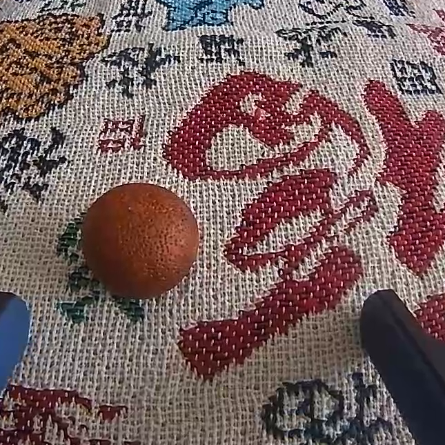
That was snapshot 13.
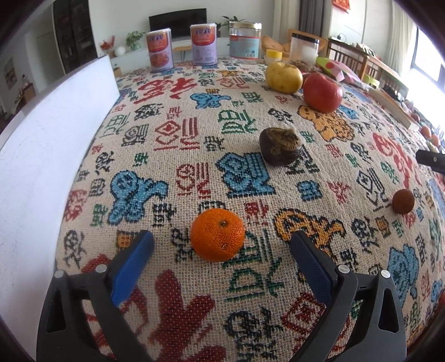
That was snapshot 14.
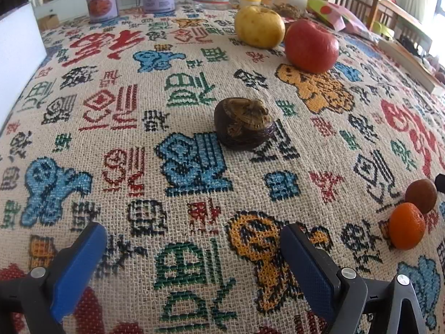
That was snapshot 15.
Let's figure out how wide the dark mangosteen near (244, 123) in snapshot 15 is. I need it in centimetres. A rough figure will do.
4cm.
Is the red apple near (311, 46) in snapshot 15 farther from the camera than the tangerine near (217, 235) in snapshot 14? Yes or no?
Yes.
